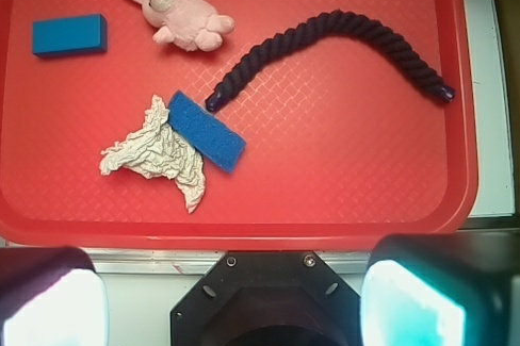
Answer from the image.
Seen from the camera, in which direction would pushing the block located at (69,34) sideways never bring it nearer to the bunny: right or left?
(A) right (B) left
(B)

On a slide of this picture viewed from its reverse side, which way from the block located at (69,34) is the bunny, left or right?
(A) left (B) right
(A)

